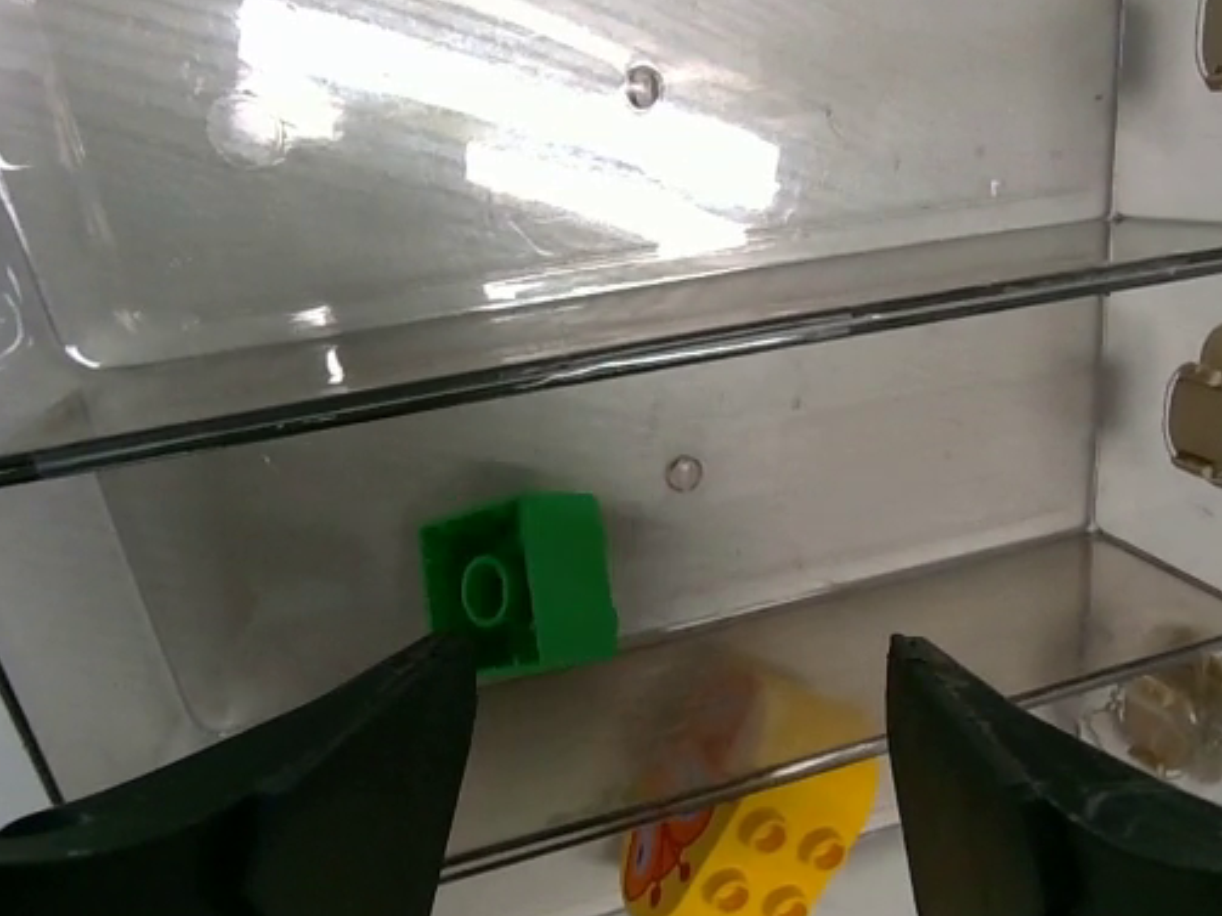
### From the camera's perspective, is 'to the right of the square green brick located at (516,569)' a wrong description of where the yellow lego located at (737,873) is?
no

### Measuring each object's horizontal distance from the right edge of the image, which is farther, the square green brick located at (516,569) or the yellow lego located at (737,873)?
the square green brick

